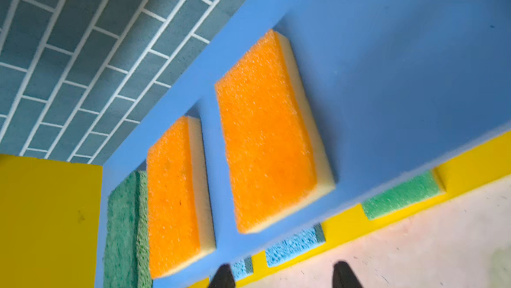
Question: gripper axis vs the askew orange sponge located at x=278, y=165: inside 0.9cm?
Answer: Nope.

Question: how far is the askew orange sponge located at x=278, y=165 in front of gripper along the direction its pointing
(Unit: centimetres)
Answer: 8.5

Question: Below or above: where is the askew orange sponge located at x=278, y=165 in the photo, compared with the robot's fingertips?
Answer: Above.

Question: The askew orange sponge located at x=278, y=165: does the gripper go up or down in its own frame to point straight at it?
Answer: down

